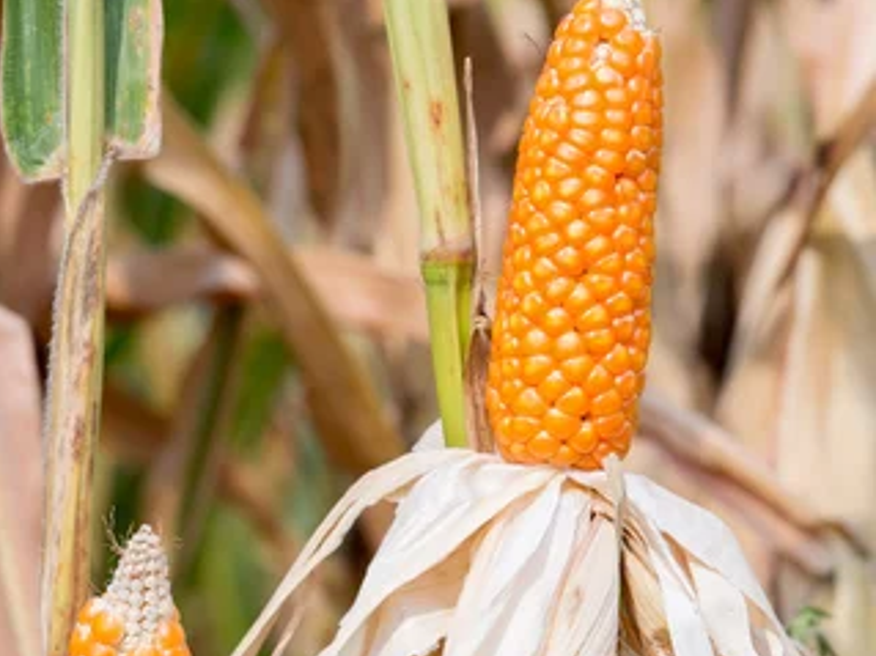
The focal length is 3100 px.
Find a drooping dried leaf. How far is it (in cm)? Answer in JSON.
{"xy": [284, 292], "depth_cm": 155.8}
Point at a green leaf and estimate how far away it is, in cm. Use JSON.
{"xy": [48, 42], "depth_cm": 104.3}
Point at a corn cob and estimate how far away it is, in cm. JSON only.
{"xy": [580, 240], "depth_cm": 92.3}
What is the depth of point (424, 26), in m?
0.968
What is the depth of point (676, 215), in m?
1.916
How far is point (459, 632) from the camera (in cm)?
93.1
